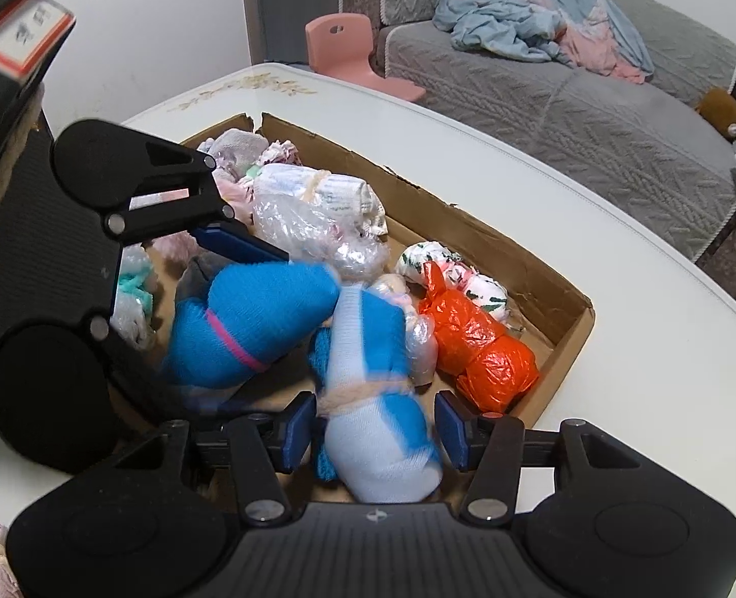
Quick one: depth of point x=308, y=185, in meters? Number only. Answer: 0.207
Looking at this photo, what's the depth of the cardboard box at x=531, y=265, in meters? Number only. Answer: 0.182
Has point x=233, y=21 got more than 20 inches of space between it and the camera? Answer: Yes.
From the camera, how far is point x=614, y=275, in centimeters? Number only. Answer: 25.0
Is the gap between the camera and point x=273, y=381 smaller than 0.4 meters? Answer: Yes.
